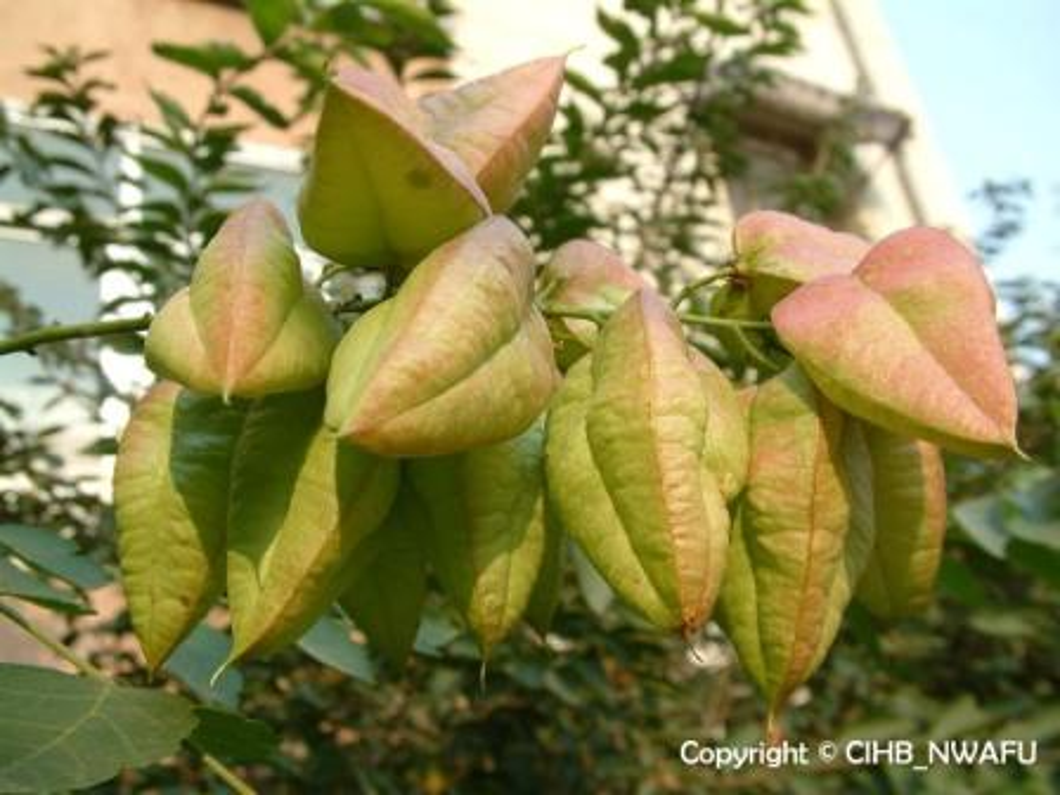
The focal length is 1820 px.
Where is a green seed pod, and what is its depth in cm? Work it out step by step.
Pixel: (796, 538)
Opposite edges: (772, 718), (805, 377)
Size in the image = √((805 − 772)² + (718 − 377)²) = 343 px
Actual size ≈ 4.7 cm
Depth = focal length × actual size / size in the image = 1820 × 4.7 / 343 = 24.9 cm
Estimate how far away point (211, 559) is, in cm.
24.9
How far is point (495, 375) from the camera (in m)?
0.232
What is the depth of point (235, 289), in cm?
24.1
